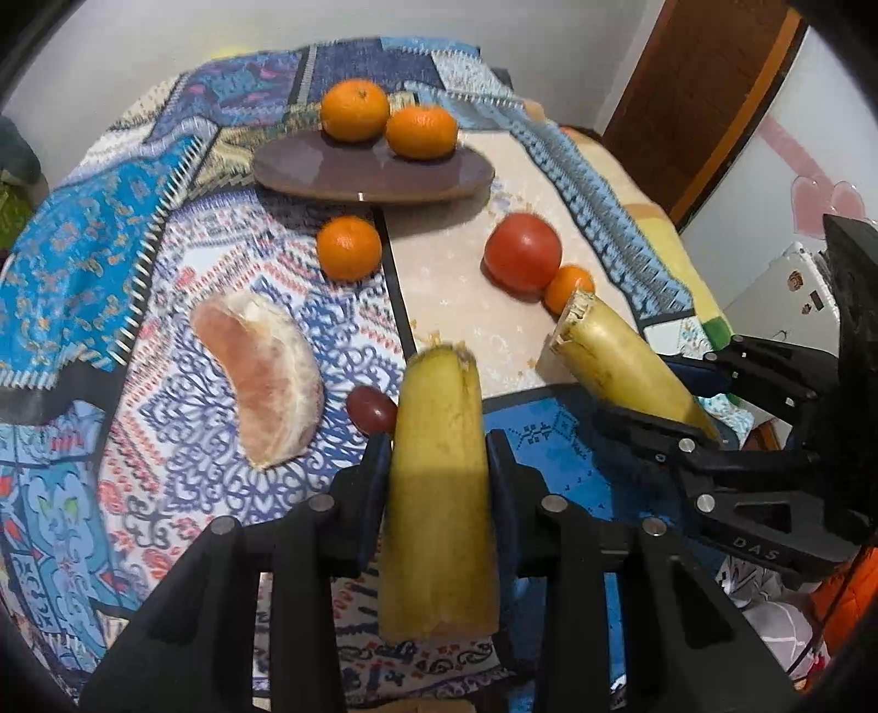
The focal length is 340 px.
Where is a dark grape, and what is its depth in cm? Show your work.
Pixel: (372, 409)
Edge pixels: (367, 436), (373, 386)
Apparent size = √((373 - 367)² + (436 - 386)²) = 50 px
Actual size ≈ 2.2 cm
Distance from the camera = focal length × actual size / apparent size = 340 × 2.2 / 50 = 15.0 cm
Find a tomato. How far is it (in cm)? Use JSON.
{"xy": [523, 251], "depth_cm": 18.1}
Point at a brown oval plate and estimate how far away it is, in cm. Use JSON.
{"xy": [352, 176], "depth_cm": 23.1}
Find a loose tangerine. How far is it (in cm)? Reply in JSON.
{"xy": [349, 248], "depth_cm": 16.9}
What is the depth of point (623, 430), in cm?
13.0
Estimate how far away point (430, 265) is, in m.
0.20
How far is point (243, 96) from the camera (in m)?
0.29
